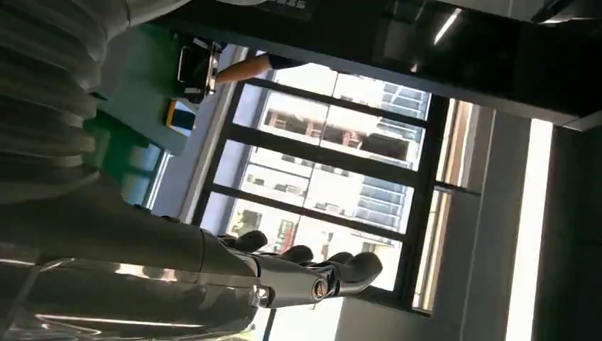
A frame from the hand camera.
### What's the distance to the spot at (546, 207) from the camera position in metres? Round it. Answer in JSON.
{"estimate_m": 1.7}

### Where along the depth axis is the spot at (418, 209), counting from the camera in metres? Round it. Answer in JSON.
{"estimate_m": 2.8}

### Which is farther out, the spot at (497, 291) or the spot at (500, 52)? Answer in JSON.
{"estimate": "spot at (497, 291)"}

### How far off is the spot at (324, 141) from whoever took this picture in metres? Round it. Answer in JSON.
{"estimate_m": 3.0}

### the depth at the spot at (564, 143) in metres? Round it. Answer in JSON.
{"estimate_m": 1.9}

### depth of the spot at (280, 195)
Measure in metres. Round it. Answer in JSON.
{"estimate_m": 2.9}

### Give the 3D distance separating the spot at (324, 141) and the spot at (418, 209). Measure in metres. Round it. Answer in JSON.
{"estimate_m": 1.1}

